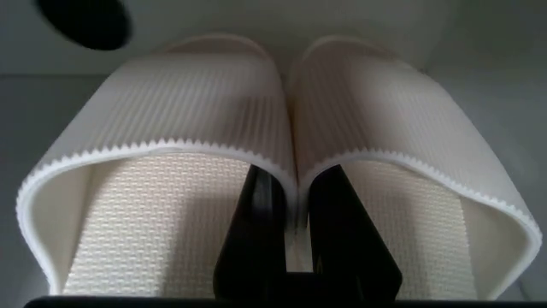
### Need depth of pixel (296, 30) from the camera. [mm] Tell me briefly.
Depth: 215mm.

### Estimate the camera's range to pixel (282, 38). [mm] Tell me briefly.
It's about 219mm away.

